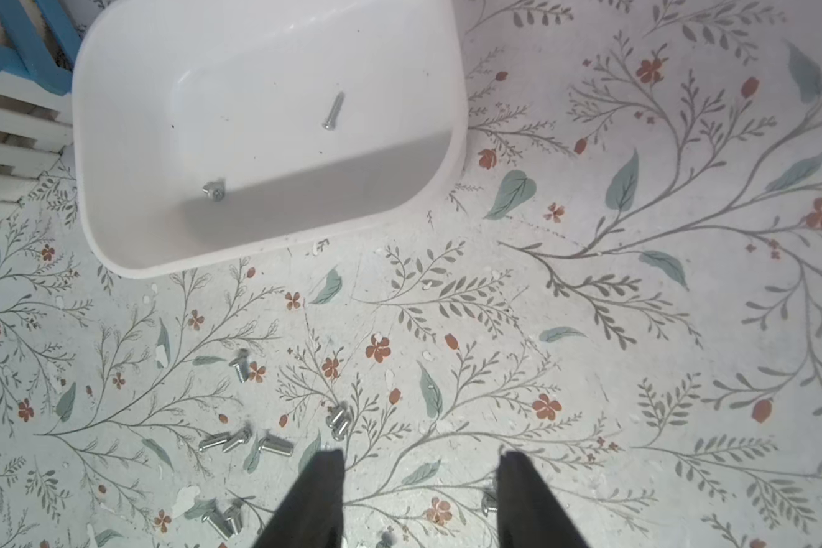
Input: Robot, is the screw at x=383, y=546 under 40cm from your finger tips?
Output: yes
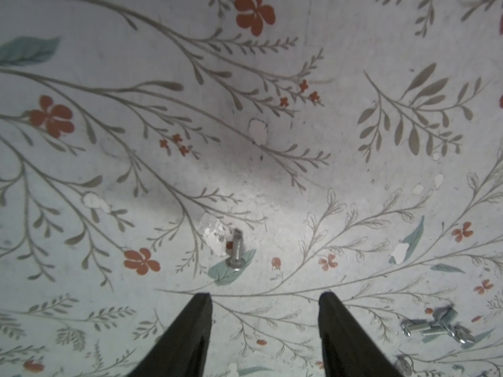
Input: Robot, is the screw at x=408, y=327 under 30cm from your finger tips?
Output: yes
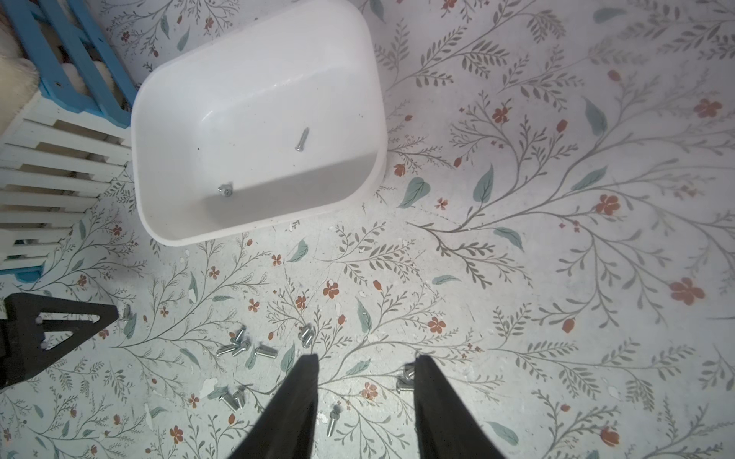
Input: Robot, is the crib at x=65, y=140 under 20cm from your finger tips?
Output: no
